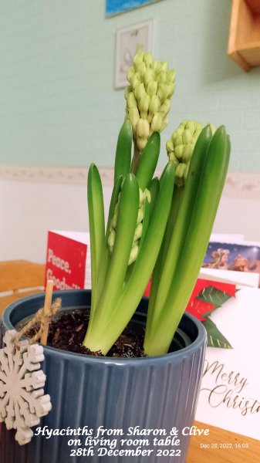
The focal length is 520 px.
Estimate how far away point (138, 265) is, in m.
0.346
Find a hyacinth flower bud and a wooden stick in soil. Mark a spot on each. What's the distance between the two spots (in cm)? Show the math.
Hyacinth flower bud: pixel (148, 99), depth ~ 34.9 cm
Wooden stick in soil: pixel (47, 311), depth ~ 31.7 cm
Difference across the image ~ 15.2 cm
Depth difference = 34.9 - 31.7 = 3.2 cm
Total distance = sqrt(difference across the image**2 + depth difference**2) = sqrt(15.2**2 + 3.2**2) = 15.5 cm
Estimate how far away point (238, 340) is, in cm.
43.8
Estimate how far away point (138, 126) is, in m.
0.357
